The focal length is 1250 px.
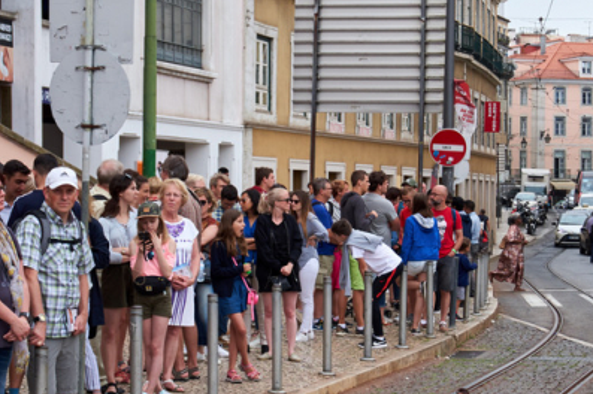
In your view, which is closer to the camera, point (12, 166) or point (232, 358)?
point (12, 166)

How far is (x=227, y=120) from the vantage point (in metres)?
26.4

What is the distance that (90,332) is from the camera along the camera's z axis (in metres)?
9.52

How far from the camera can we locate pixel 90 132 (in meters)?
8.77

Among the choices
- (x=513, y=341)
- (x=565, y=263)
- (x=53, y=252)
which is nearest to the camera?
(x=53, y=252)

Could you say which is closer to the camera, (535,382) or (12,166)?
(12,166)

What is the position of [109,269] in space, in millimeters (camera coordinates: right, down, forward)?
(-1501, 584, 10069)

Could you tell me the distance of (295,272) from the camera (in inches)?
494

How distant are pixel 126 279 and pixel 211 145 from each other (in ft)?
52.0

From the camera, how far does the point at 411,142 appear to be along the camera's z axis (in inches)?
1565

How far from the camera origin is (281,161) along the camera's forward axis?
29.3 meters

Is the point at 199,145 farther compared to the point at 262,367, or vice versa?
the point at 199,145

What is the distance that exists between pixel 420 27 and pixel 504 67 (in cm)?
3997

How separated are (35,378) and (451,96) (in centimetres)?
1491

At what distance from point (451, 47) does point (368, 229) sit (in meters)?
6.65

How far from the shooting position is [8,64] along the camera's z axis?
19961 millimetres

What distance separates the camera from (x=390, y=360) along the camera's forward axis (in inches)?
525

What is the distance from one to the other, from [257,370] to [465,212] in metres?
8.02

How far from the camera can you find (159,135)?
23.7m

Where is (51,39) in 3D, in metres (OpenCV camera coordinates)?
(-1.81, -1.16, 9.29)

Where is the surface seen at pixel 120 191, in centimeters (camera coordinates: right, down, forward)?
(-141, -4, 1003)

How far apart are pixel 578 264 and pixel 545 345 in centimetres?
2198

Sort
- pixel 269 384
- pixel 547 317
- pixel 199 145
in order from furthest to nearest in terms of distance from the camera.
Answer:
pixel 199 145
pixel 547 317
pixel 269 384
